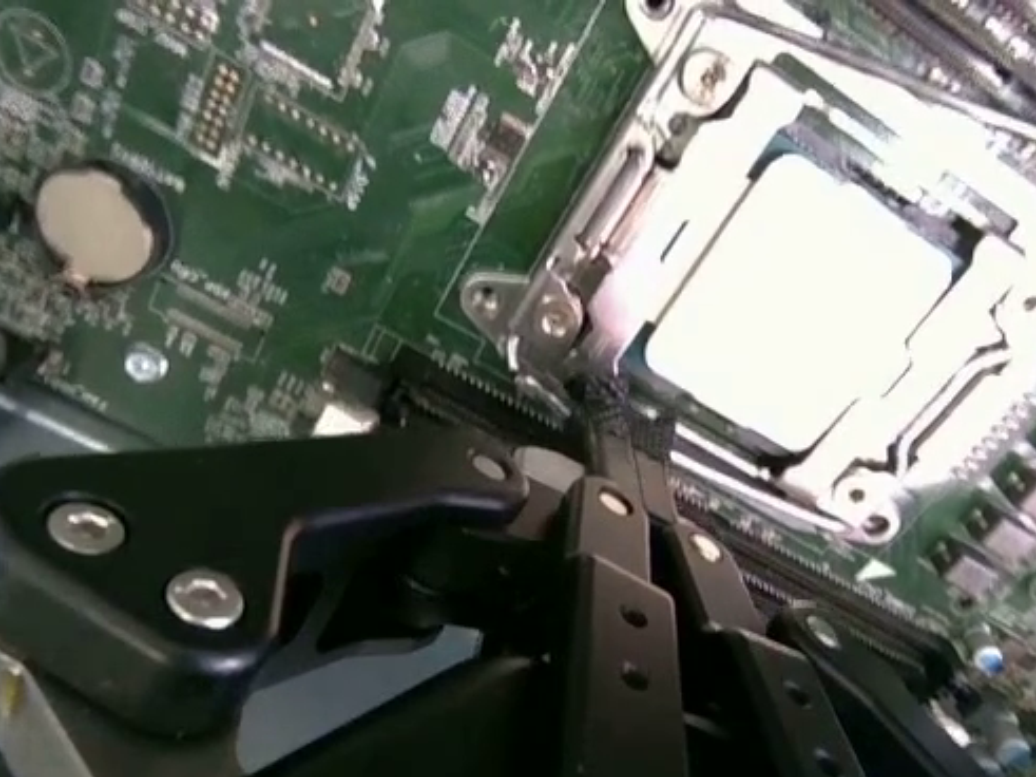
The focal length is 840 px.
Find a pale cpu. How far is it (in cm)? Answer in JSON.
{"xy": [800, 296], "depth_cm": 14.4}
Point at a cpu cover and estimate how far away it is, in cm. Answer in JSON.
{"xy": [758, 359], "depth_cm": 15.1}
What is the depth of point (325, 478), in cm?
9.5
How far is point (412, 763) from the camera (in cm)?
7.2
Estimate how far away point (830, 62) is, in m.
0.130
